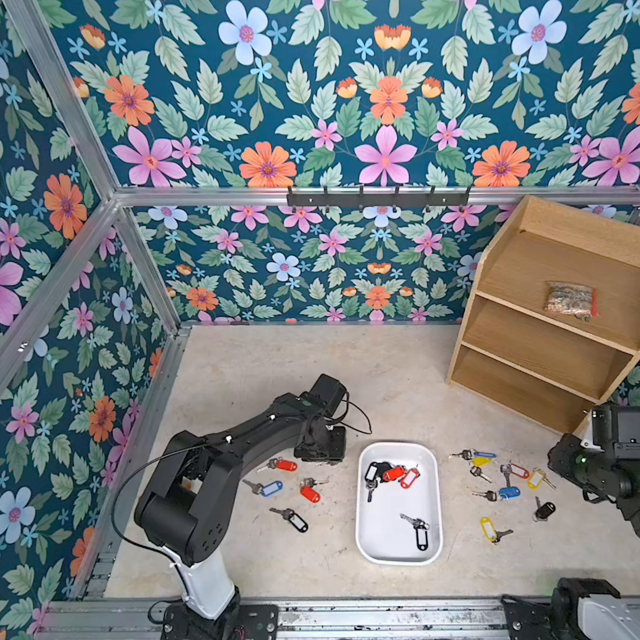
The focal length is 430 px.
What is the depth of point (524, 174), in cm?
93.2
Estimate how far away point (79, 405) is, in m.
0.880
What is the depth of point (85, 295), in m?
0.896
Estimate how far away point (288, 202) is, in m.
0.940
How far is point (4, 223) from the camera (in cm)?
68.9
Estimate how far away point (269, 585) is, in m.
0.816
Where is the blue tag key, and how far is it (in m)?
(512, 491), 0.912 m
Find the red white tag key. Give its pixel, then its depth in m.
(508, 469), 0.944 m
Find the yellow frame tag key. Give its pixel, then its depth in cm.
(494, 535), 85.2 cm
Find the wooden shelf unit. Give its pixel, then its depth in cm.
(565, 298), 79.9 cm
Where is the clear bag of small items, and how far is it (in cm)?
(582, 302), 78.7 cm
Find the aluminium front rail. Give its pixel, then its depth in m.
(54, 629), 0.766 m
